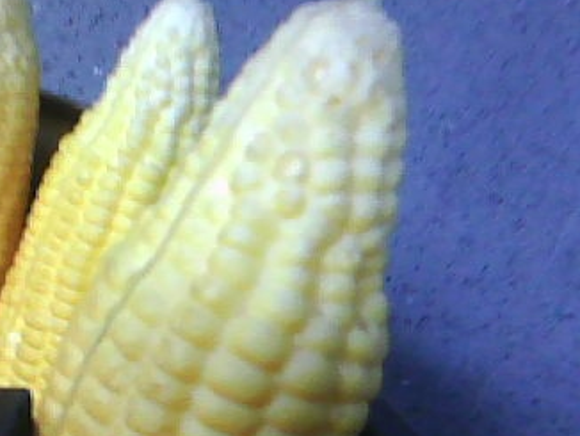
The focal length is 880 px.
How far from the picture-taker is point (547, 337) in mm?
355

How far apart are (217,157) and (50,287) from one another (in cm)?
10.3

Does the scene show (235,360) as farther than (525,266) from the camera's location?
No

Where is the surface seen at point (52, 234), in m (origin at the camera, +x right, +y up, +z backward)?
(-0.051, -0.003, -0.188)

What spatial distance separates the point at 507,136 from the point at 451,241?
57 mm

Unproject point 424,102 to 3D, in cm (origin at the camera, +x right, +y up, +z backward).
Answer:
(5.8, 5.1, -39.9)

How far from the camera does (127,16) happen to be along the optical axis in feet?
1.35

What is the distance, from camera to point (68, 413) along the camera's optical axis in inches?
4.04

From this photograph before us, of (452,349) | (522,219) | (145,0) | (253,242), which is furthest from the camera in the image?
(145,0)

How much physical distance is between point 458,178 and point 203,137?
0.29m

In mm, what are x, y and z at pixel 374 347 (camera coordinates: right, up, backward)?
(9, -15, -101)

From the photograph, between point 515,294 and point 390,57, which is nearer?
point 390,57

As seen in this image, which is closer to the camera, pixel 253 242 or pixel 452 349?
pixel 253 242

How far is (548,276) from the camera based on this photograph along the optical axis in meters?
0.37

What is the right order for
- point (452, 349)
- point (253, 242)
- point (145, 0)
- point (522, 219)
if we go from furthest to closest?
point (145, 0) → point (522, 219) → point (452, 349) → point (253, 242)

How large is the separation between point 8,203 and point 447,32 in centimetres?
26.7

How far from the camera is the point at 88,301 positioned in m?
0.11

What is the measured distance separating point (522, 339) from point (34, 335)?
22.0 cm

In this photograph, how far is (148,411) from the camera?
0.10 meters

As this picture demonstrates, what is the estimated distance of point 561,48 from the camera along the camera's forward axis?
1.363 ft

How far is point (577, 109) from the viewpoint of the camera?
0.40 meters

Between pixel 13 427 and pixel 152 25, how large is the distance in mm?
108

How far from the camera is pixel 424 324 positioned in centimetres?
35.5
